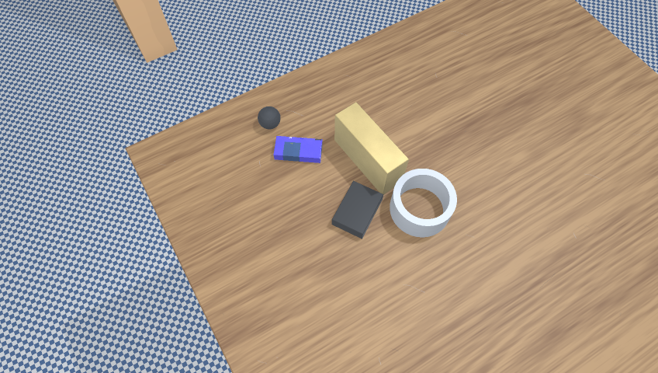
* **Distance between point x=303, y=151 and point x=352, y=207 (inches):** 5.2 inches
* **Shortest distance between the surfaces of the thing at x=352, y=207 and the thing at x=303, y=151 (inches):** 2.7 inches
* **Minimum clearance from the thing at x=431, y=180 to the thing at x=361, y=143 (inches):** 0.2 inches
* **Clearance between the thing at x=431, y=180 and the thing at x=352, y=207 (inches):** 0.5 inches
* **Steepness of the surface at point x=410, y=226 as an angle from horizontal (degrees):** 89 degrees
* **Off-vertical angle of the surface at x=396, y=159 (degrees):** 90 degrees
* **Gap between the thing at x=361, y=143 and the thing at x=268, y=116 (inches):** 3.9 inches
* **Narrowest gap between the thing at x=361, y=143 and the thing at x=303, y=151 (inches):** 0.9 inches
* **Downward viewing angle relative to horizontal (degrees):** 64 degrees
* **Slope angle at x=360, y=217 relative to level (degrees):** 0 degrees
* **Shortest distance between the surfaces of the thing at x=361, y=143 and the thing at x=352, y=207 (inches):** 0.3 inches
